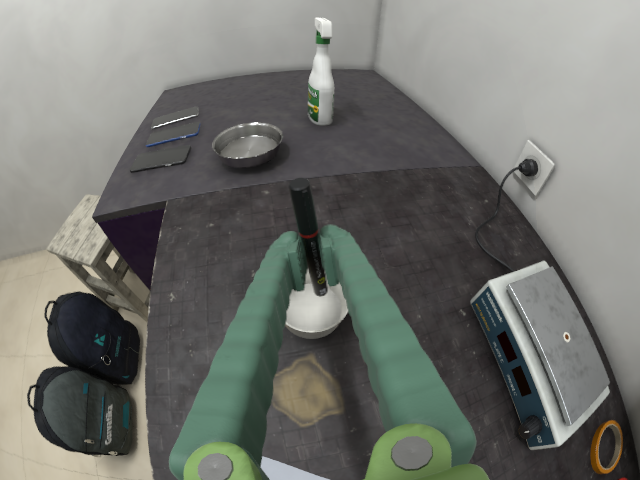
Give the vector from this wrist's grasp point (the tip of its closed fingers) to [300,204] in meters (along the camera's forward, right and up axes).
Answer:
(-0.038, -0.008, 0.037)

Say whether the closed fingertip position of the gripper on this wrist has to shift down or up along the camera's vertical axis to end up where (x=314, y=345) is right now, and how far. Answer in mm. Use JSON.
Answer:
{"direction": "down", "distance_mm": 116}

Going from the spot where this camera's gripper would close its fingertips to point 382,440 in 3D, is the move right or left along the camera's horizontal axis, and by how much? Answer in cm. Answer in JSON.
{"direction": "right", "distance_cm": 2.0}

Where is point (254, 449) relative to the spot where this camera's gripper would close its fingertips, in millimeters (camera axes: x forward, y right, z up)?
(-164, -15, -56)

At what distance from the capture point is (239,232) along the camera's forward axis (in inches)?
16.81

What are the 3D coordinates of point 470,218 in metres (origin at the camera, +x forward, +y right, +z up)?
(0.469, 0.285, 0.041)

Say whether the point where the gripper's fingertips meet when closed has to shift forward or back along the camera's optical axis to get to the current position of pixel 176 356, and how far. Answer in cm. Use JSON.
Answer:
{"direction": "forward", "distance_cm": 6.1}

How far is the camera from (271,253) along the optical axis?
0.673 feet

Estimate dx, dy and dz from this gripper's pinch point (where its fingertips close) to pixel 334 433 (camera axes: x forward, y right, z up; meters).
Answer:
(0.017, 0.022, -0.200)

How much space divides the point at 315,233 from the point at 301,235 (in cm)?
1.1

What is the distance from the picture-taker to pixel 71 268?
2.591 ft

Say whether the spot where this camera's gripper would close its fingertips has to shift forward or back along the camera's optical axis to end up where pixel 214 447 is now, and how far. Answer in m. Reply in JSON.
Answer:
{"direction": "back", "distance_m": 0.181}

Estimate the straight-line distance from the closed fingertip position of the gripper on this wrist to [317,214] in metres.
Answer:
0.230

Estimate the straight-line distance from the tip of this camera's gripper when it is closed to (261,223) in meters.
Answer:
0.229

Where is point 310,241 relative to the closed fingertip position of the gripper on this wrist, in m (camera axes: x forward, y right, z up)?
(-0.011, -0.001, 0.010)

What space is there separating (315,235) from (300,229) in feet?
0.046

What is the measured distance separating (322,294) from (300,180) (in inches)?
5.22

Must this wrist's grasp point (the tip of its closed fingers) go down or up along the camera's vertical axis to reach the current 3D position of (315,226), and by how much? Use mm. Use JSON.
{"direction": "up", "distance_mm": 22}

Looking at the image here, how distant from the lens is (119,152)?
1.043 m

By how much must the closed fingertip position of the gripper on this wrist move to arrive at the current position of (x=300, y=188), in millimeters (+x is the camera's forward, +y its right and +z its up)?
(-47, -7, 47)
